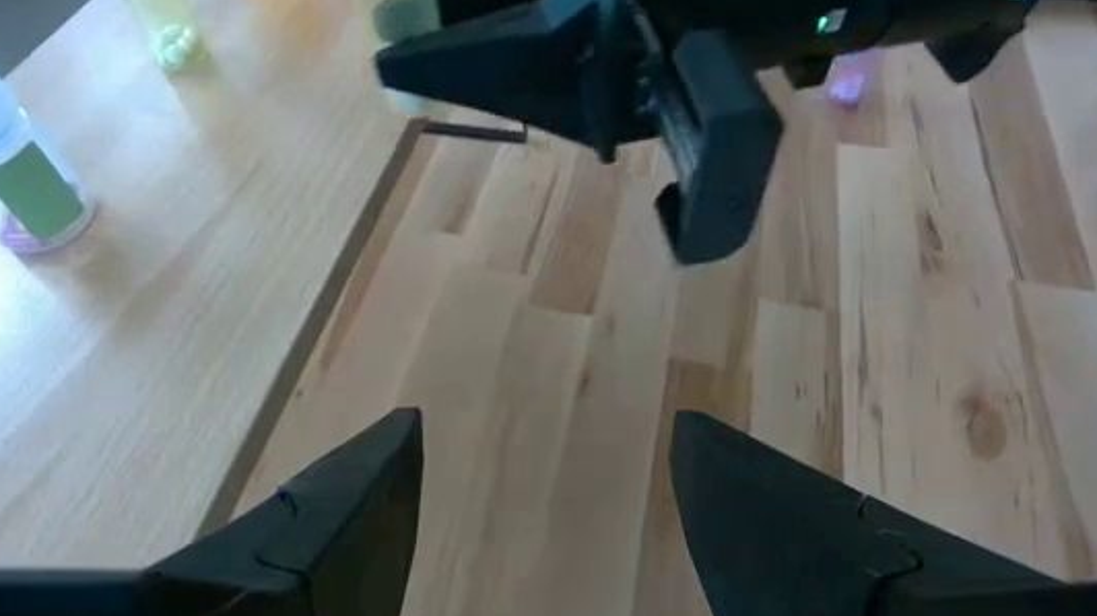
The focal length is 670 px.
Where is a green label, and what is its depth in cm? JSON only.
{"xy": [25, 180], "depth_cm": 20.9}
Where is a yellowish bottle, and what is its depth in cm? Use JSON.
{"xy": [157, 1], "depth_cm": 27.4}
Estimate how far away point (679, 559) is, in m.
0.299
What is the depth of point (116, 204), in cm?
24.3
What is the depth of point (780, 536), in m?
0.074
